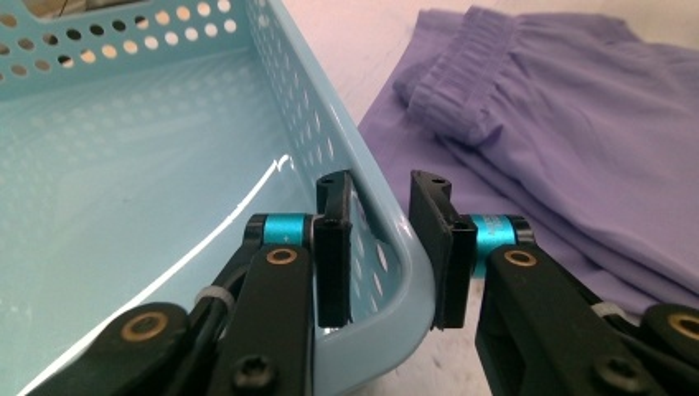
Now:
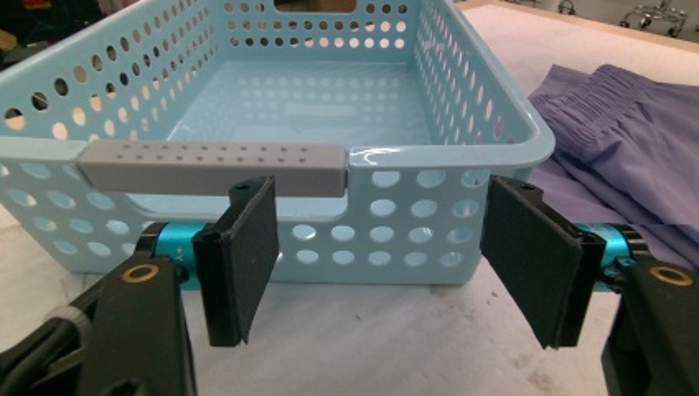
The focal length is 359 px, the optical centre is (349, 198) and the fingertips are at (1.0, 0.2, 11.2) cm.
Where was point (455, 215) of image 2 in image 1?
[342, 351]
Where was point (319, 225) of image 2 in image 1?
out of view
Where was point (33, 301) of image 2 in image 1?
out of view
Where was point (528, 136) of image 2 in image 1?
[399, 279]
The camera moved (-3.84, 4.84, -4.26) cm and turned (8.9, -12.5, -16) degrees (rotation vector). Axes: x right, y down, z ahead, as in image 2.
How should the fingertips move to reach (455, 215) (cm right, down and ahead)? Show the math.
In image 1: (342, 351)
Lens distortion: small
Without the rotation = (342, 351) rotated by (-8.9, 12.5, 16) degrees = (369, 425)
Disparity in y = 425 - 215 = 210 px
Pixels from centre = 425 - 198 = 227 px
Depth = (focal length * move down - pixels from centre * move ahead) / disparity = (359 * 4.84 - 227 * (-4.26)) / 210 = (1737.56 - (-967.02)) / 210 = 2704.58 / 210 = 12.9 cm
Right of the camera = (x - centre x) * depth / focal length = (455 - 349) * 12.9 / 359 = 3.8 cm
Down from the camera = (y - centre y) * depth / focal length = (215 - 198) * 12.9 / 359 = 0.6 cm
From the fingertips = (right, down, depth) - fingertips = (3.8, 0.6, 12.9) - (1.0, 0.2, 11.2) = (2.8, 0.4, 1.7) cm
Between the fingers? no
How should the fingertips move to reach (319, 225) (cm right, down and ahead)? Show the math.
In image 1: out of view, so can't triangulate
Depth ~ 13.4 cm
Right of the camera = (x - centre x) * depth / focal length = (319 - 349) * 13.4 / 359 = -1.1 cm
Down from the camera = (y - centre y) * depth / focal length = (225 - 198) * 13.4 / 359 = 1.0 cm
From the fingertips = (right, down, depth) - fingertips = (-1.1, 1.0, 13.4) - (1.0, 0.2, 11.2) = (-2.1, 0.8, 2.2) cm
Between the fingers? no
